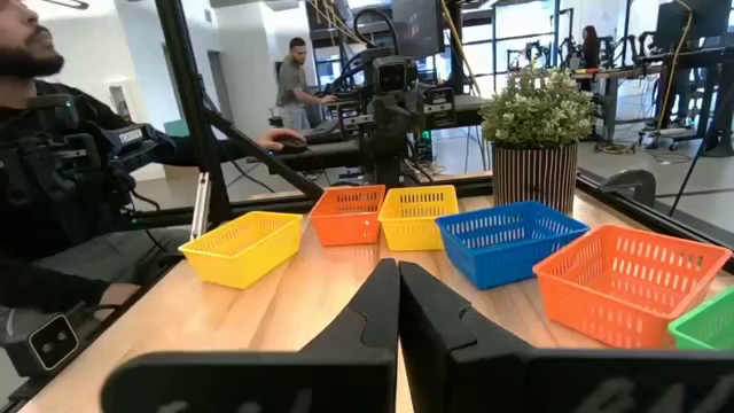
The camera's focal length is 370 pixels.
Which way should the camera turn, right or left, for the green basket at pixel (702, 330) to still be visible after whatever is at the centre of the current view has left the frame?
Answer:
right
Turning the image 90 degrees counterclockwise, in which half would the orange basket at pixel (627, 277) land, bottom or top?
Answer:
top
